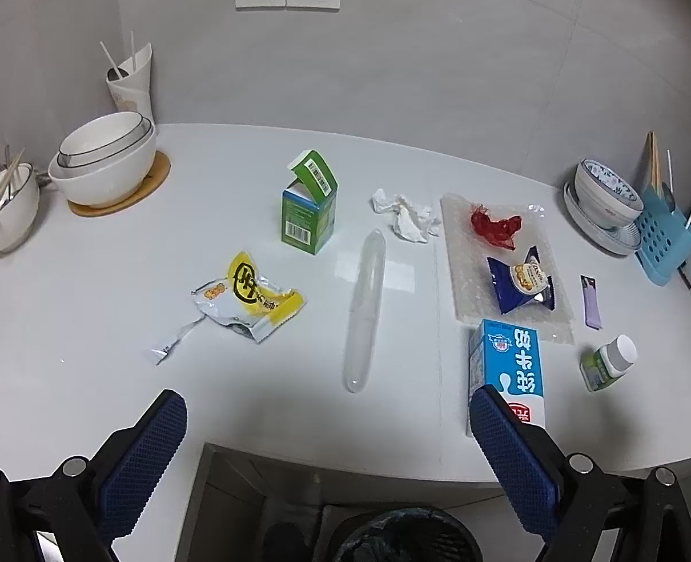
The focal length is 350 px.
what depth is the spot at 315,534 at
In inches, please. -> 32.2 inches
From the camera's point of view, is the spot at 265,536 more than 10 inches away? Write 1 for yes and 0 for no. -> 1
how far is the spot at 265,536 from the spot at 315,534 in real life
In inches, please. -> 5.7 inches
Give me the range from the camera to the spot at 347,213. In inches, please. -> 18.5 inches
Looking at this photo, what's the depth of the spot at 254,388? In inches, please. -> 11.8 inches
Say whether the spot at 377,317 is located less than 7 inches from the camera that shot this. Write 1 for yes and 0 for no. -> 0
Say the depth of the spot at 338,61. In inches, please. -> 20.0 inches
